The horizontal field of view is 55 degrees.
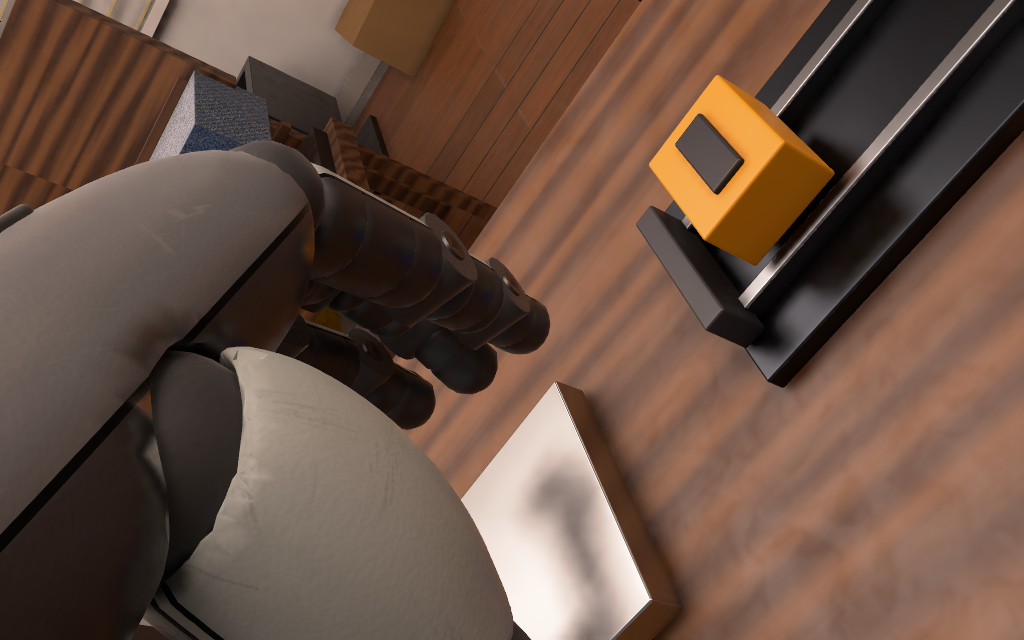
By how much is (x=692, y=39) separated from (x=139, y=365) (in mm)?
752

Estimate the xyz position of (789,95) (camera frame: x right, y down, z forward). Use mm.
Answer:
(175, -141, 616)

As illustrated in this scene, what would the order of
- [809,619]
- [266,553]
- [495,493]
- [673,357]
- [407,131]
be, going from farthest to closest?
[407,131]
[495,493]
[673,357]
[809,619]
[266,553]

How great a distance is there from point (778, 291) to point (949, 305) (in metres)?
0.10

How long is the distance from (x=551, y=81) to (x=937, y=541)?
2368 millimetres

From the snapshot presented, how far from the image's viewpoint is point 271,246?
9.7 cm

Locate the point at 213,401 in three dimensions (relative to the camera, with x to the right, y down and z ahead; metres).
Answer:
(-0.023, 0.006, 0.077)

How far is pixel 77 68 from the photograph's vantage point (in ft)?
7.14

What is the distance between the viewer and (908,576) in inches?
18.78

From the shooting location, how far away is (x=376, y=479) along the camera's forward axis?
0.08 metres

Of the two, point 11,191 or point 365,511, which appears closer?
point 365,511

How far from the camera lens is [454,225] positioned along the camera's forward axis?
9.552 feet

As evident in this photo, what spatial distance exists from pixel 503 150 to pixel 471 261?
2695mm

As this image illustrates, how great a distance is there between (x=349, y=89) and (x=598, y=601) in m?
3.48

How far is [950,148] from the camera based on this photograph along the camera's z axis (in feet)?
1.71

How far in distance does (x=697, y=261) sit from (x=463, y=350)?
1.483 feet

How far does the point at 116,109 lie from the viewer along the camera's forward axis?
2.25 meters

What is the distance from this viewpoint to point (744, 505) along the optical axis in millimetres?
575

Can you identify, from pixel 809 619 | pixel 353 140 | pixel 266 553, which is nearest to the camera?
pixel 266 553

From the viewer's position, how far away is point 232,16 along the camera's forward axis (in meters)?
3.57

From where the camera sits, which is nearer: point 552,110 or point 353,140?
point 353,140

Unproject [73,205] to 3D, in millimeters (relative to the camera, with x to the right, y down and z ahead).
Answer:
(-39, -10, 87)

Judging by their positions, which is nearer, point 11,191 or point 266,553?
point 266,553
